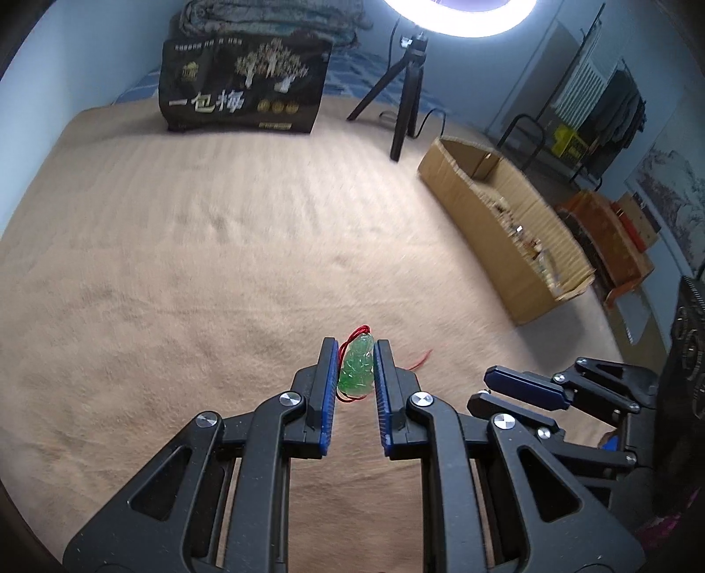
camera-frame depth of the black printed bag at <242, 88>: 0.271 meters
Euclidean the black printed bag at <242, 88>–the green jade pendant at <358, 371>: 0.361 meters
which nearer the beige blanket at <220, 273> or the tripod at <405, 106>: the beige blanket
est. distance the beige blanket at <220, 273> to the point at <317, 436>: 0.166 meters
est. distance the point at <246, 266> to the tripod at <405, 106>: 0.318 meters
